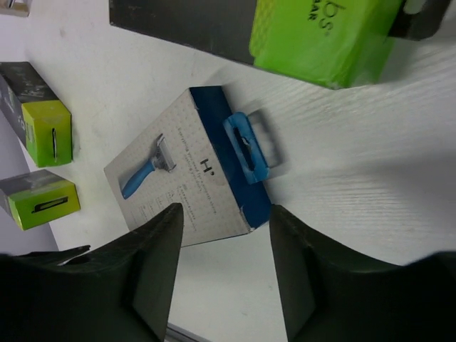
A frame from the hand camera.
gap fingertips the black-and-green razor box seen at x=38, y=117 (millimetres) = 391
